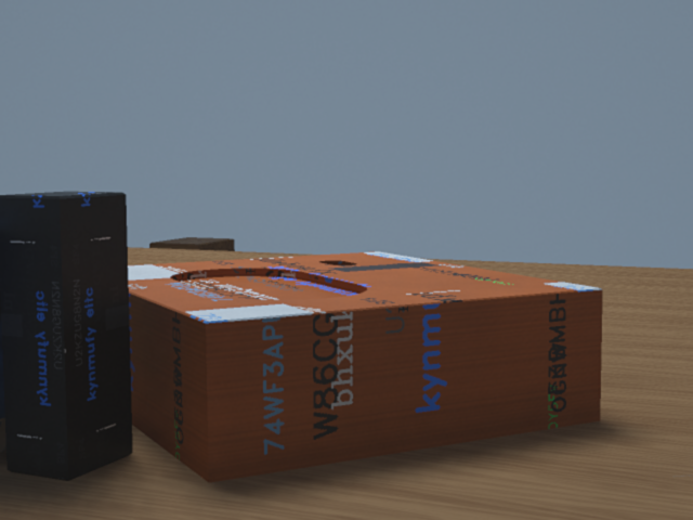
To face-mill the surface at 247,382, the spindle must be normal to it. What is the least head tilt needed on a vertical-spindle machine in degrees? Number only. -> 90
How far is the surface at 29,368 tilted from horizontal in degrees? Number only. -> 90
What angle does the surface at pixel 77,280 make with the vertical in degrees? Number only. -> 0
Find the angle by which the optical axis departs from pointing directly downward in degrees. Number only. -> 84
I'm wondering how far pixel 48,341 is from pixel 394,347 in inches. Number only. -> 4
